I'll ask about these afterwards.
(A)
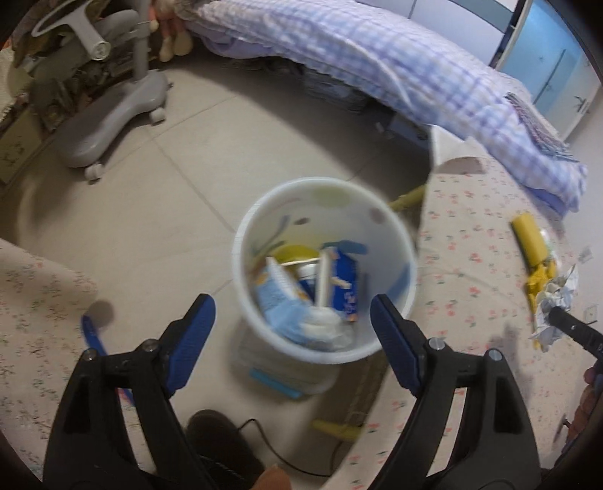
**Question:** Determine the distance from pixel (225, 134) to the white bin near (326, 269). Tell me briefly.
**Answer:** Straight-line distance, pixel (225, 134) to the white bin near (326, 269): 61.2 centimeters.

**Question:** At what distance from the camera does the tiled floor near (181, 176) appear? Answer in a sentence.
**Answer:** The tiled floor near (181, 176) sits 60.2 centimeters from the camera.

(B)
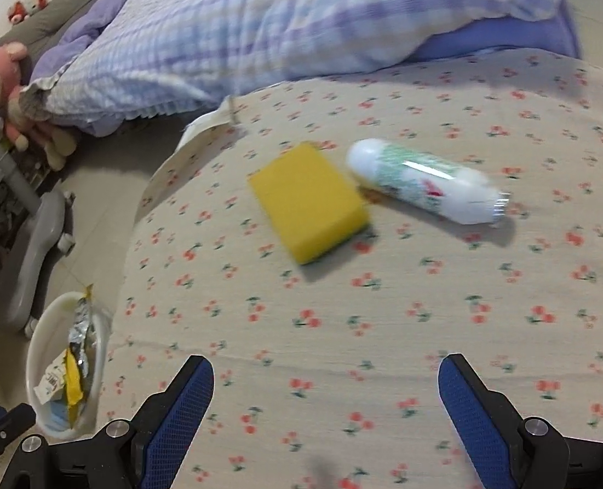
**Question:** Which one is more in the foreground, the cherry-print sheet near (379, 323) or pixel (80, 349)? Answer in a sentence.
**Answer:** Of the cherry-print sheet near (379, 323) and pixel (80, 349), the camera is closer to the cherry-print sheet near (379, 323).

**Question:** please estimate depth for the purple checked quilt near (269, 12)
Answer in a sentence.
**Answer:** The distance between the lens and the purple checked quilt near (269, 12) is 37.3 centimeters.

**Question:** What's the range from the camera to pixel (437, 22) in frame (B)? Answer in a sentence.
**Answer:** The distance from the camera to pixel (437, 22) in frame (B) is 24.7 centimeters.

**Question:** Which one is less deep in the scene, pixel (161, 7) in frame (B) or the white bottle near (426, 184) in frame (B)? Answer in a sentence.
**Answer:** Out of pixel (161, 7) in frame (B) and the white bottle near (426, 184) in frame (B), closest to the camera is the white bottle near (426, 184) in frame (B).

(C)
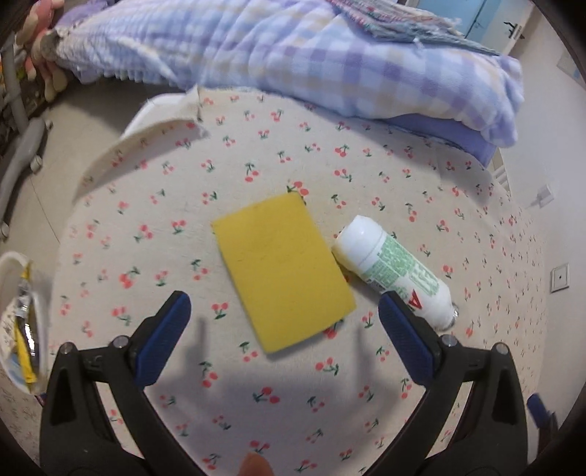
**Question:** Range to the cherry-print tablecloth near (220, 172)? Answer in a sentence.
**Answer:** Looking through the camera, the cherry-print tablecloth near (220, 172) is about 17.9 centimeters away.

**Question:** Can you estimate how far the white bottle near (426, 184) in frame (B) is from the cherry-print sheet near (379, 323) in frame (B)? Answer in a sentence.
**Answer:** The distance of the cherry-print sheet near (379, 323) in frame (B) from the white bottle near (426, 184) in frame (B) is about 9.4 centimeters.

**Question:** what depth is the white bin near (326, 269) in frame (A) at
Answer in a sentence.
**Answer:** The distance between the lens and the white bin near (326, 269) in frame (A) is 29.6 centimeters.

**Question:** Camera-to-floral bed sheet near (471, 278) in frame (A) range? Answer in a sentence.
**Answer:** The floral bed sheet near (471, 278) in frame (A) has a depth from the camera of 20.8 centimeters.

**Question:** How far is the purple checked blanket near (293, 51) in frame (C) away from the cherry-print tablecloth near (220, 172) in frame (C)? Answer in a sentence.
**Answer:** The cherry-print tablecloth near (220, 172) in frame (C) lies at a distance from the purple checked blanket near (293, 51) in frame (C) of about 15.9 centimeters.

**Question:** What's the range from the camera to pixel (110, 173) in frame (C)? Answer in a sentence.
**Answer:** The photo places pixel (110, 173) in frame (C) at a depth of 17.6 centimeters.

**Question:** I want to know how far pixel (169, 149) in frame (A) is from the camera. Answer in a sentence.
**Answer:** Pixel (169, 149) in frame (A) appears at a camera distance of 64.4 centimeters.

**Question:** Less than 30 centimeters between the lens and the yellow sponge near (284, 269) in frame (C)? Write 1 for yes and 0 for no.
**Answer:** 1

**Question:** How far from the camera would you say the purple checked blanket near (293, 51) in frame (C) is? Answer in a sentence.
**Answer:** From where the picture was taken, the purple checked blanket near (293, 51) in frame (C) is about 18.8 centimeters away.

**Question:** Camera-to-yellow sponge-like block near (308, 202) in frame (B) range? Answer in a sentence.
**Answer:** The yellow sponge-like block near (308, 202) in frame (B) has a depth from the camera of 22.7 centimeters.

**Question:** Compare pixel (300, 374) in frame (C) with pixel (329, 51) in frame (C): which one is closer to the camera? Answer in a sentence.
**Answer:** From the camera's viewpoint, the closer of pixel (300, 374) in frame (C) and pixel (329, 51) in frame (C) is pixel (300, 374) in frame (C).

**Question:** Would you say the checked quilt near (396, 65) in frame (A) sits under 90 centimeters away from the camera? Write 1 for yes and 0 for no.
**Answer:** 1

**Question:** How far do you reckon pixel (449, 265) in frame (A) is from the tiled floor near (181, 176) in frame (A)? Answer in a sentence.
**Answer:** The distance separating pixel (449, 265) in frame (A) and the tiled floor near (181, 176) in frame (A) is roughly 66.3 centimeters.

